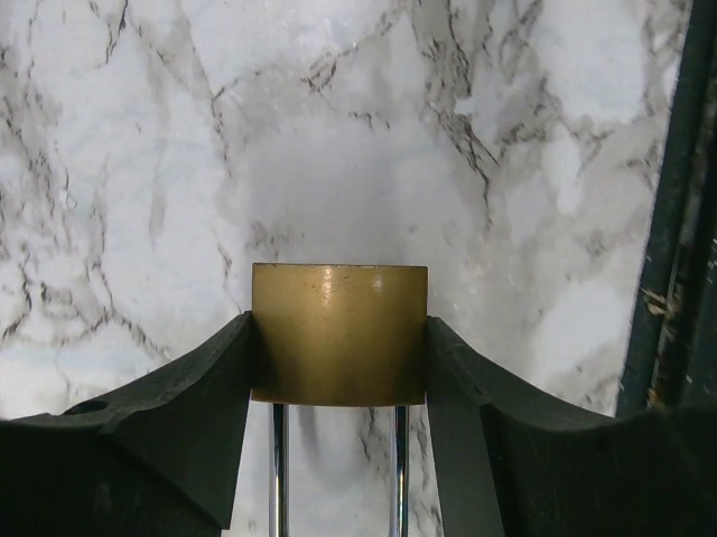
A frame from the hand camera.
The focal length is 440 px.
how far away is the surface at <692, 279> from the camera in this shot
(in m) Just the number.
0.171

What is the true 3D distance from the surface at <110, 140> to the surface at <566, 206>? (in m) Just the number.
0.166

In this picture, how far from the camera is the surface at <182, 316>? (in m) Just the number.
0.169

